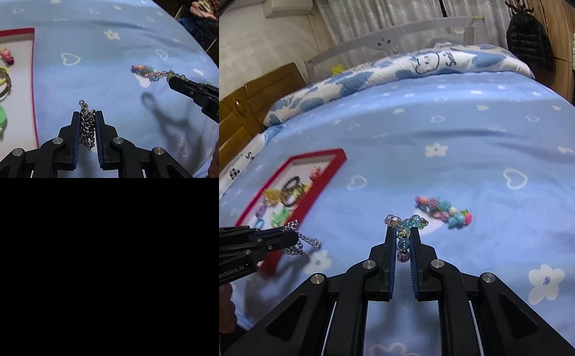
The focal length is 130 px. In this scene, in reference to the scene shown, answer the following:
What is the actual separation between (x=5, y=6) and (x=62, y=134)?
47.5 centimetres

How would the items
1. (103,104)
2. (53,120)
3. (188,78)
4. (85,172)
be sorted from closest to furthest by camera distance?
(85,172)
(53,120)
(103,104)
(188,78)

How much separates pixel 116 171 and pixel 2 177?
13.3 cm

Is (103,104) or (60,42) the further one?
(60,42)

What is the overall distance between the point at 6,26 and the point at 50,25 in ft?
0.389

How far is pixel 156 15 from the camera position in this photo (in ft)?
1.775

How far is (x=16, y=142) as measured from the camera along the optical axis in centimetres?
12.4

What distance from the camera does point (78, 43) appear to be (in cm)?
26.6

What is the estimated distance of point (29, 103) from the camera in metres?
0.159

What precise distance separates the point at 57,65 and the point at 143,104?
16.1cm

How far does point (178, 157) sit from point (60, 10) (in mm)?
456

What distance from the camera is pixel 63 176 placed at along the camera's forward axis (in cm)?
12.2

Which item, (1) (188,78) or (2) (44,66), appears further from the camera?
(1) (188,78)

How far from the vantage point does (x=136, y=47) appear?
1.057 feet

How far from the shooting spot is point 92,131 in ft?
0.388

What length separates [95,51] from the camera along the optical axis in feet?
0.879

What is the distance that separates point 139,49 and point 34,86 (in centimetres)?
25.6

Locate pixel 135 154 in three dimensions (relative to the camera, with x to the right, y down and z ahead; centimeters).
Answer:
(1.6, 3.8, 7.0)

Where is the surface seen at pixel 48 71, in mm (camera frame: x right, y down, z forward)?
(-100, -29, 201)

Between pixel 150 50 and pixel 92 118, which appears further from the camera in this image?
pixel 150 50

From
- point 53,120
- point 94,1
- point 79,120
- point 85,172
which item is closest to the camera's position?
point 79,120

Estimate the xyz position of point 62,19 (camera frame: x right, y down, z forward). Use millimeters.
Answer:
(-119, -185, 302)

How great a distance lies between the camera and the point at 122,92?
0.221 m
